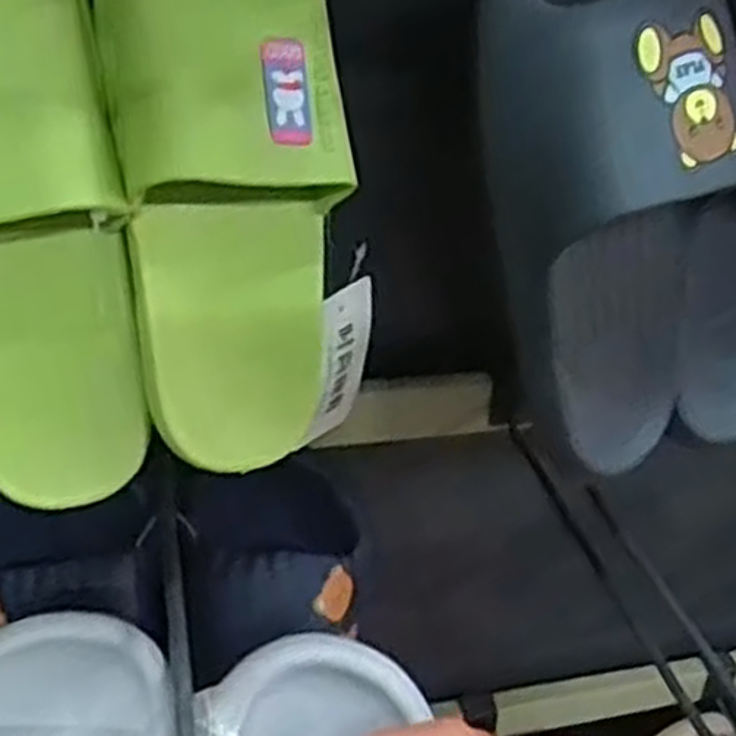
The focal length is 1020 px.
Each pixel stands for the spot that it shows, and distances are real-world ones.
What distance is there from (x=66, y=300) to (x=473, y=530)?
2.107ft

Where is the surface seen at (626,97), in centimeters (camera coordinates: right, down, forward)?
(9.7, -10.1, 37.6)

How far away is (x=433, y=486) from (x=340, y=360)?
524 mm

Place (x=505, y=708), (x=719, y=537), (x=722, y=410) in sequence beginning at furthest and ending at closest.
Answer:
(x=719, y=537) > (x=505, y=708) > (x=722, y=410)

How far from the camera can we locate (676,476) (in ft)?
3.92

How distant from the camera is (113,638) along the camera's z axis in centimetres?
48.9

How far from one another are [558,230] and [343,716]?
0.24 m

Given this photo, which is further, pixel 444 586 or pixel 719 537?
pixel 719 537

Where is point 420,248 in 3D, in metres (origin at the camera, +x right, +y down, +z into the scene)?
(0.033, -0.073, 0.625)

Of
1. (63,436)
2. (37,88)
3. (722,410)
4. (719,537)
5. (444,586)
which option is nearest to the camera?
(37,88)

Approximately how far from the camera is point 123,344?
16.45 inches

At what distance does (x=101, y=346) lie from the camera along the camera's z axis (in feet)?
1.37

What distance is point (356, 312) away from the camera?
477 millimetres

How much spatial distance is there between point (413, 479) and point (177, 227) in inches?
24.11

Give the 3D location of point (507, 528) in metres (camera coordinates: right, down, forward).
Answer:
(0.134, 0.155, 0.977)

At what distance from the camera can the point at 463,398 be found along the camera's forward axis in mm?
653

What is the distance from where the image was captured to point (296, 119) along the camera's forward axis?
0.39 m

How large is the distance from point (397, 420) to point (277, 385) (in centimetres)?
23.8

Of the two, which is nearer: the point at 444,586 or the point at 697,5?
the point at 697,5

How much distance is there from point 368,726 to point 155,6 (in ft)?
1.05

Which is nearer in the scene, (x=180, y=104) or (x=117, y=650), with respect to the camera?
(x=180, y=104)

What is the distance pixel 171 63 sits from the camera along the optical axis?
0.37 m

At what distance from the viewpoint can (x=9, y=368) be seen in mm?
414
